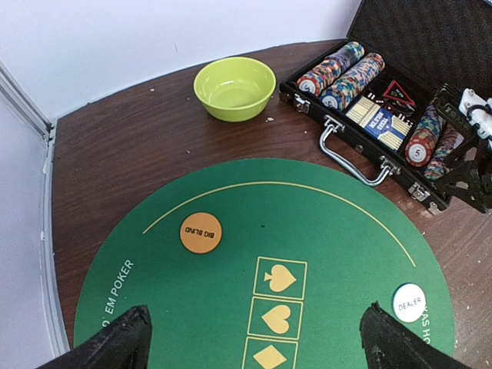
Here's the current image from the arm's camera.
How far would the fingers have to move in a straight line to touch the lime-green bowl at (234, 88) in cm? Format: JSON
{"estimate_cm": 36.1}
